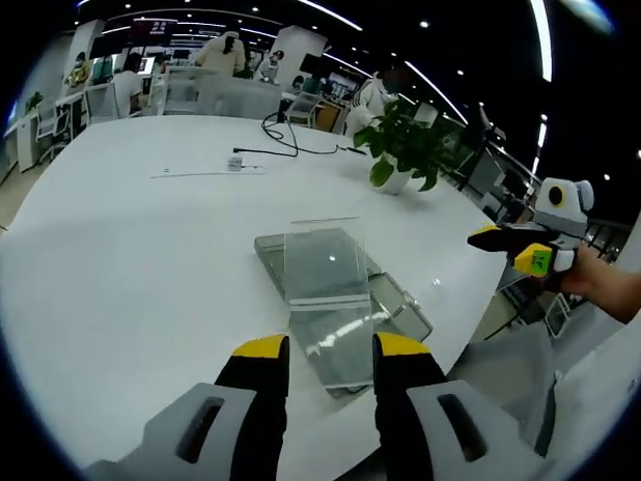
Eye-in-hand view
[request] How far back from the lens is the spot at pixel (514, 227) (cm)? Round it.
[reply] 19 centimetres
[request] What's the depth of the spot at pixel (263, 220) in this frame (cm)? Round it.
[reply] 39 centimetres
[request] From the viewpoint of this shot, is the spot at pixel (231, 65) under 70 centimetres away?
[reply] no
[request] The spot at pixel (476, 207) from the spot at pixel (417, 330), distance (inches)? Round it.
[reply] 66 inches
